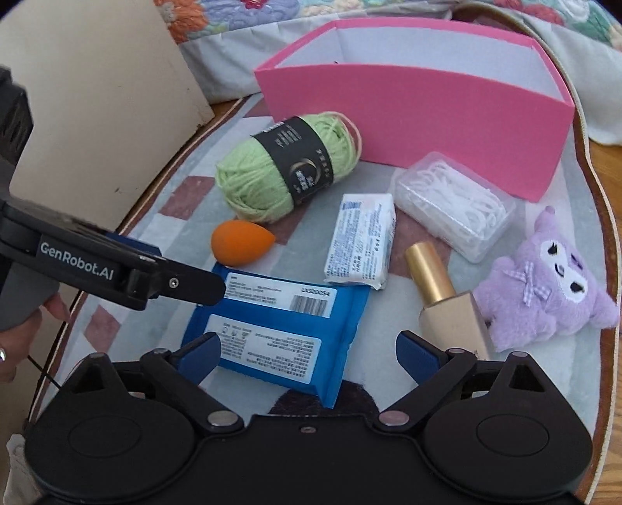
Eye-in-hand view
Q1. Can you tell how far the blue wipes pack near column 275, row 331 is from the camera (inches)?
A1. About 7.6 inches

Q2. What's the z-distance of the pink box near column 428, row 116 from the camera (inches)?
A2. About 7.8 inches

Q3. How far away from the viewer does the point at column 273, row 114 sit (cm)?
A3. About 27.7 centimeters

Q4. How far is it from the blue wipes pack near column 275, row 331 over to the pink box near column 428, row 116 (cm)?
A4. About 20.6 centimeters

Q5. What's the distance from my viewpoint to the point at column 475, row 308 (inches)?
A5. About 6.0 inches

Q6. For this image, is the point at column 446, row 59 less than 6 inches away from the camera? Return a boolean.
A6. False

